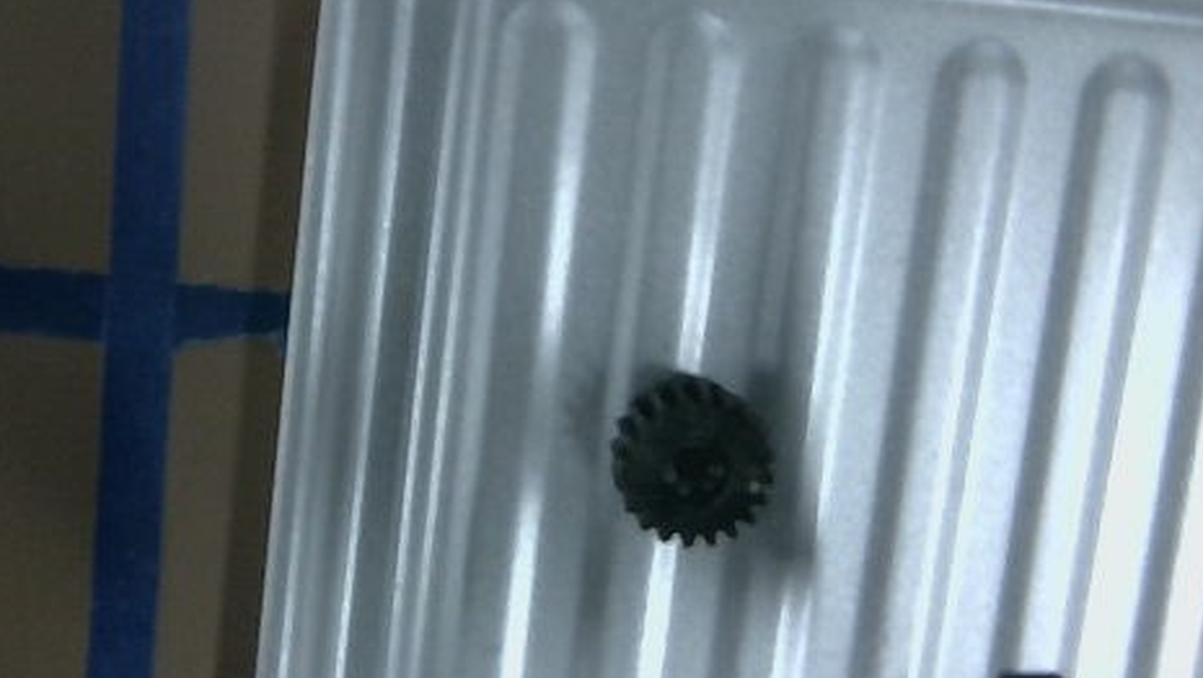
Q1. Looking at the gripper camera image, is the small black toothed bearing gear narrower than 50 mm? Write 1 for yes and 0 for no.
A1. 1

Q2. Pretend the robot grabs the small black toothed bearing gear and brings it to the ribbed metal tray near (922, 130). Does the gripper carry it left or right in the frame?
A2. right

Q3. Going by the picture alone, is the ribbed metal tray near (922, 130) up or down from the small black toothed bearing gear? One word.
A3. up

